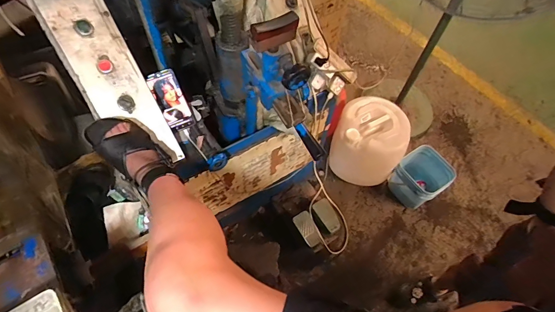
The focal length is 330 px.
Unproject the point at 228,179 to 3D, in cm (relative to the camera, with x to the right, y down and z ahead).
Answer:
(-15.1, 7.4, 102.9)

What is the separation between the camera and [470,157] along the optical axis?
1.694m

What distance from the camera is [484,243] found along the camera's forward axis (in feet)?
4.719

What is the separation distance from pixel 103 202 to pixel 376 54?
180.1cm

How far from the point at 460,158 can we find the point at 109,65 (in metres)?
1.669

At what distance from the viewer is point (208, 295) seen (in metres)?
0.376

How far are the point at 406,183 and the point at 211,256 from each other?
118.1cm

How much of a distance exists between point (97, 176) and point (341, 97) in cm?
104.0

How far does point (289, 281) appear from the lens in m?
1.297

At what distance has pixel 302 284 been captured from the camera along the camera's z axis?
1.306 meters

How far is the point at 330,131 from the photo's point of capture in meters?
1.583

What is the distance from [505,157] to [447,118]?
1.260 ft

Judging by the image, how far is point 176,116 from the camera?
2.950ft

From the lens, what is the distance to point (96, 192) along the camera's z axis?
3.505ft

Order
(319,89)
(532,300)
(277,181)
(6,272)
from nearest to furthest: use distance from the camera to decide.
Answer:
(532,300)
(6,272)
(319,89)
(277,181)

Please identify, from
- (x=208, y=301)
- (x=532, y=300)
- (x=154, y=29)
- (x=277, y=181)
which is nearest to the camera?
(x=208, y=301)

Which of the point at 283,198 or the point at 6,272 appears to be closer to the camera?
the point at 6,272

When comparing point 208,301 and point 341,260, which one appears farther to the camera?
point 341,260

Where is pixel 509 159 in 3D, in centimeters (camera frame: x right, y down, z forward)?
(129.7, 1.8, 175.9)

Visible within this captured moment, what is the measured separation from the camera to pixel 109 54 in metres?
0.773

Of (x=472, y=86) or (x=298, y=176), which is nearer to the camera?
(x=298, y=176)

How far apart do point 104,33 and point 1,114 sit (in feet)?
0.876

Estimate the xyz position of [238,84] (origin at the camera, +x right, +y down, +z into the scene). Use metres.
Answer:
(-0.098, -0.180, 0.826)
